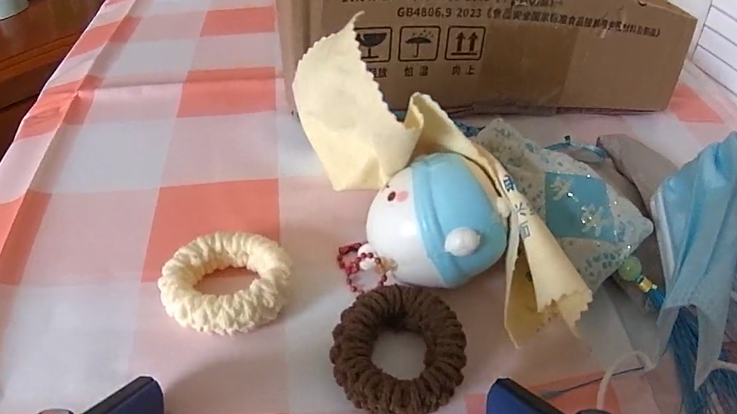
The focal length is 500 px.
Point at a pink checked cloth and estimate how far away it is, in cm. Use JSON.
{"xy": [163, 136], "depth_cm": 24.3}
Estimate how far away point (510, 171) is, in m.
0.18
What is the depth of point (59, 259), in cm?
18.8
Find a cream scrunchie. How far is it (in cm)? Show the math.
Position in the image: (251, 306)
Opposite edges: (158, 282), (288, 282)
Span in pixels = 288 − 158 = 130 px
Real span ≈ 4.6 cm
Distance from the camera = focal length × real span ÷ span in pixels = 500 × 4.6 ÷ 130 = 17.7 cm
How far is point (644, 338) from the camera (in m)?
0.16
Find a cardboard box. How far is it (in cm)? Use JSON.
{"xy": [488, 16], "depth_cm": 21.1}
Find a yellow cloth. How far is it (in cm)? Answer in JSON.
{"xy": [362, 144], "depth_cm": 17.6}
